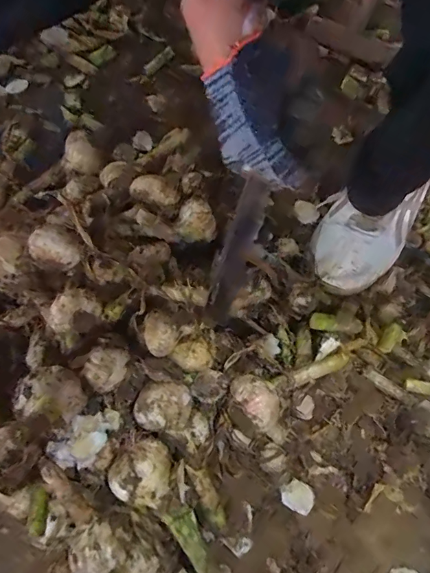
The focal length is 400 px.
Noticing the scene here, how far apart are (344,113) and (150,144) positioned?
0.284 m

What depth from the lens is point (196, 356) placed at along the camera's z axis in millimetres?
403

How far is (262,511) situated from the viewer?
0.418 meters

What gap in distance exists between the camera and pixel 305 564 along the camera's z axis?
0.404 m

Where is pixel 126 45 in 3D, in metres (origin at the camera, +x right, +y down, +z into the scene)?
(-0.126, -0.343, 0.566)

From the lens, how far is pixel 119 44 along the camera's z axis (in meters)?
0.564

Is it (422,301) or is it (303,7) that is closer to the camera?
(303,7)

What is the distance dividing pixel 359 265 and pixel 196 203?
0.648ft

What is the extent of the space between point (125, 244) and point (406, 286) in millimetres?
328

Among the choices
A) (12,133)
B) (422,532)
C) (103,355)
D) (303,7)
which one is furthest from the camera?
(12,133)

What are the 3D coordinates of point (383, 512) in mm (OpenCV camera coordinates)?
(176, 237, 416)

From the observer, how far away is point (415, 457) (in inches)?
17.04

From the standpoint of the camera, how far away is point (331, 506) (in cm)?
41.8

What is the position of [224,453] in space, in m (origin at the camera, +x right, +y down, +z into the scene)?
(0.011, 0.182, 0.431)

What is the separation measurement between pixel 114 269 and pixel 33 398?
0.139 meters

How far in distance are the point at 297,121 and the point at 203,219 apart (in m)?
0.148

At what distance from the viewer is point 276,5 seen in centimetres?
29.2

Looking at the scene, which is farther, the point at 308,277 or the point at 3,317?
the point at 308,277

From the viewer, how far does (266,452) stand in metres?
0.422

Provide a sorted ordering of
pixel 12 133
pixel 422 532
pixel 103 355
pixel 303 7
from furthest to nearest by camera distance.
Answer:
pixel 12 133, pixel 422 532, pixel 103 355, pixel 303 7

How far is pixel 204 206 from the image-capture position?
16.96 inches

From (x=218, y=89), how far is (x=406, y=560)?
1.581ft
